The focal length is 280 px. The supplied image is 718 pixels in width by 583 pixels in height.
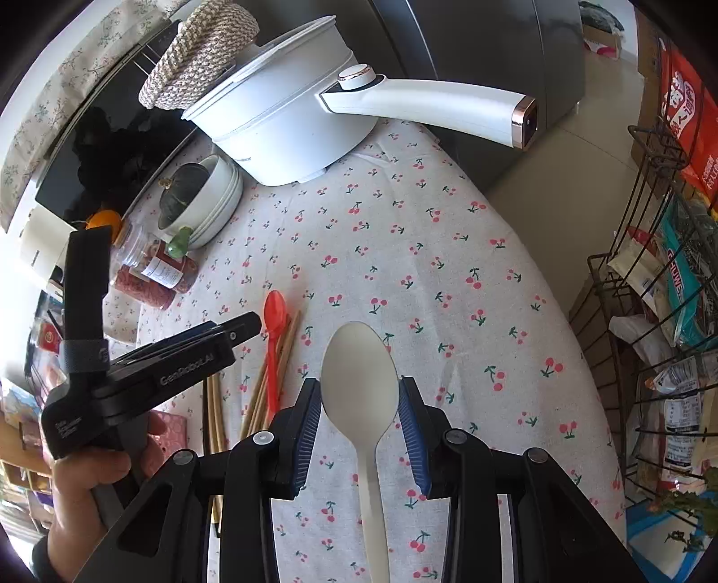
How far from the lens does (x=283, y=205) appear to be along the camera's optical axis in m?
0.335

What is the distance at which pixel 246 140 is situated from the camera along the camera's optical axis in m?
0.250

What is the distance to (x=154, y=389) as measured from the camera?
99mm

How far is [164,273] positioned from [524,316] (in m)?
0.426

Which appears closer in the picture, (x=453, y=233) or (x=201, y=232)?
(x=453, y=233)

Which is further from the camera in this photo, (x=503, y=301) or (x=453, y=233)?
(x=453, y=233)

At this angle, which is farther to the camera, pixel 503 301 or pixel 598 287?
pixel 598 287

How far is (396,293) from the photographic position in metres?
0.224

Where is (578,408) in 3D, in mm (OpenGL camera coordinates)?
(143, -61, -133)

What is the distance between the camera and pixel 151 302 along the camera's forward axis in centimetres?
35.1

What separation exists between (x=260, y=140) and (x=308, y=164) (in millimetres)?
69

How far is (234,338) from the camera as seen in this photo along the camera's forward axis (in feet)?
0.575

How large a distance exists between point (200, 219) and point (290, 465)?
14.92 inches

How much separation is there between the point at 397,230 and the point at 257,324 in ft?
0.487

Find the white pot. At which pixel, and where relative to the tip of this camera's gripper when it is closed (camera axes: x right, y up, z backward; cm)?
(287, 130), offset (-8.2, 24.0, -11.8)

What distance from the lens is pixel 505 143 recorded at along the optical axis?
0.142 meters

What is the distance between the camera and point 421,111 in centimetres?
16.7

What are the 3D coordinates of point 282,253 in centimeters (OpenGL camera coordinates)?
(-8.9, 7.0, -29.9)
